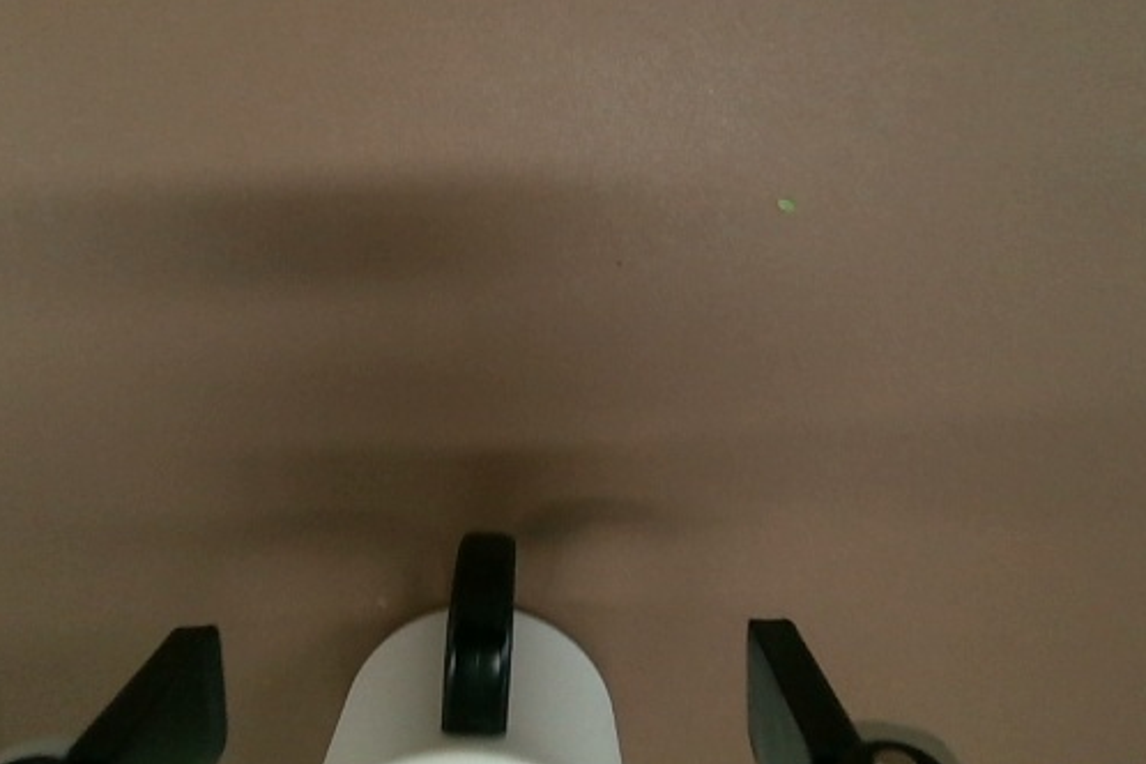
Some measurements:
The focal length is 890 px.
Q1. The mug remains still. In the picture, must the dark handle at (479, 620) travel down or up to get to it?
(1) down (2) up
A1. 1

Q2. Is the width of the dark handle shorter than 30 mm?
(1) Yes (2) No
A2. 1

